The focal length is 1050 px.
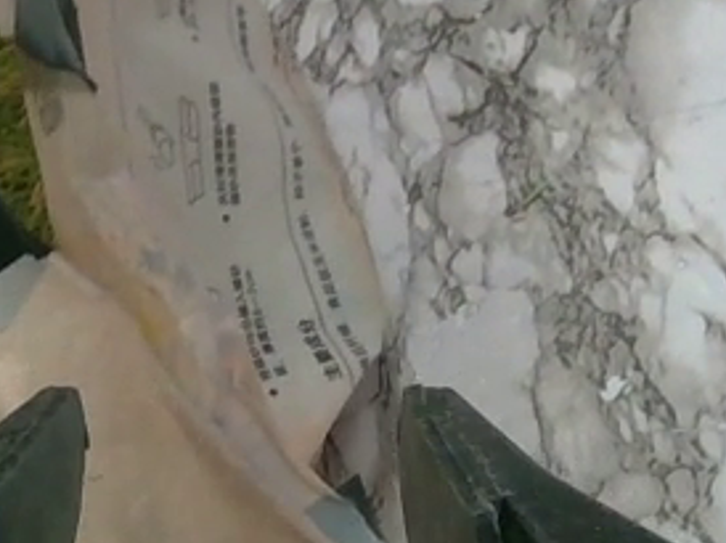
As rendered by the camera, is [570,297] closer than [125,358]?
No

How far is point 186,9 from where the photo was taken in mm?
230

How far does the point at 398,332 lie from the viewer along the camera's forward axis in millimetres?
342

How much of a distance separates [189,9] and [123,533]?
11.5cm

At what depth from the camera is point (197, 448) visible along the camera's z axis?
0.18m

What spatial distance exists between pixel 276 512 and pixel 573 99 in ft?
0.74

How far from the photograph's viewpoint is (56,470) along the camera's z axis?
0.13 meters

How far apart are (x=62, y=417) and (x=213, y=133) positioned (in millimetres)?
109

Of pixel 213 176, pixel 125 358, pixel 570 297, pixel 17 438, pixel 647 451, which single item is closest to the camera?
pixel 17 438

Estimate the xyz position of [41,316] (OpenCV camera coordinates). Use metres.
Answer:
(-0.053, 0.007, 0.169)

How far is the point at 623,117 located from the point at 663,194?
32mm

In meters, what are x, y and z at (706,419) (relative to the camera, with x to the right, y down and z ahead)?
(0.100, 0.044, 0.314)

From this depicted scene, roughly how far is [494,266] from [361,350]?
10.3cm

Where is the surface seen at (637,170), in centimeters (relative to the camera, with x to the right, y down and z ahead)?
(8.9, -3.3, 35.0)

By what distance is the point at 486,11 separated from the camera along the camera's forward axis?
38.6 cm

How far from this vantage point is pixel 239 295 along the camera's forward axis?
8.80 inches

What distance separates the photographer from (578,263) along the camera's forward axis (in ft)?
1.12

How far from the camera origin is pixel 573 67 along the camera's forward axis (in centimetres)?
37.0

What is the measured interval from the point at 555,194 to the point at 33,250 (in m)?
0.22

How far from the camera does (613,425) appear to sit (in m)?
0.32

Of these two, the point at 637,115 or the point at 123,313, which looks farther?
the point at 637,115

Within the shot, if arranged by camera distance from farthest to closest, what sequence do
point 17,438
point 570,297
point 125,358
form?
point 570,297 > point 125,358 > point 17,438

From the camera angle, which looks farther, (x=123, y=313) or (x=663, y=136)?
(x=663, y=136)
